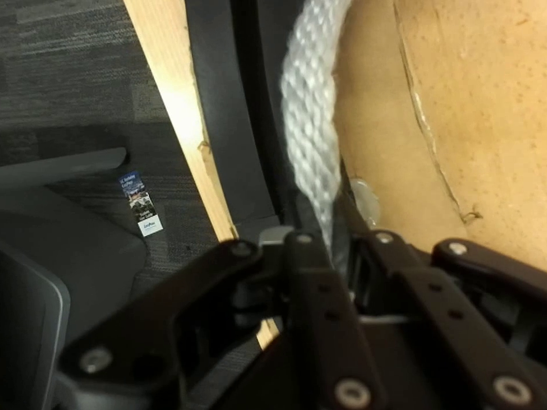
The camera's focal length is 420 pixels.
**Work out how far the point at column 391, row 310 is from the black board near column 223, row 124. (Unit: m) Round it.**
~0.14 m

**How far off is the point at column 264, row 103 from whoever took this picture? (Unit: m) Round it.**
~0.21 m

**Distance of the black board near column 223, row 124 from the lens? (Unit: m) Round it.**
~0.21 m

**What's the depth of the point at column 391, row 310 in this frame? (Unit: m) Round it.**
~0.11 m

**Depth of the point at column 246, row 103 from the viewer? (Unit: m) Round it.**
~0.21 m

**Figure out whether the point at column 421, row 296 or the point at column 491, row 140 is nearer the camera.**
The point at column 421, row 296

